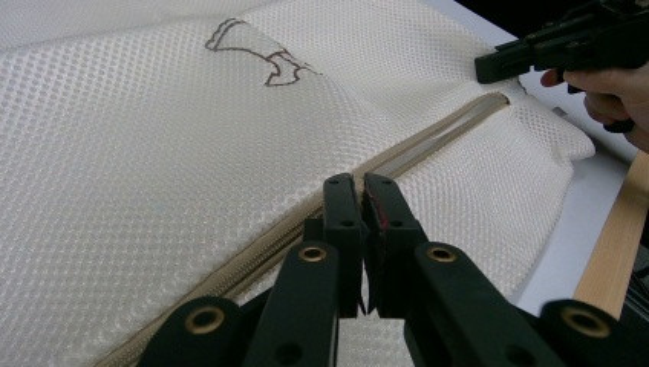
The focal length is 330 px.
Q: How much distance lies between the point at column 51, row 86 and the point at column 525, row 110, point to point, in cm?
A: Close to 33 cm.
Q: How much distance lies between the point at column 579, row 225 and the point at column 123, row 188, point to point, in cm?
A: Close to 32 cm.
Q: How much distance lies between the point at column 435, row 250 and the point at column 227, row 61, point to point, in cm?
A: Close to 20 cm.
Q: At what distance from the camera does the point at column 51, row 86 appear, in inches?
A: 7 in, roughly.
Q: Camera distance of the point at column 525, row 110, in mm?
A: Around 273 mm.
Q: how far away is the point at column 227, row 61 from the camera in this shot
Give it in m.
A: Looks like 0.23 m.
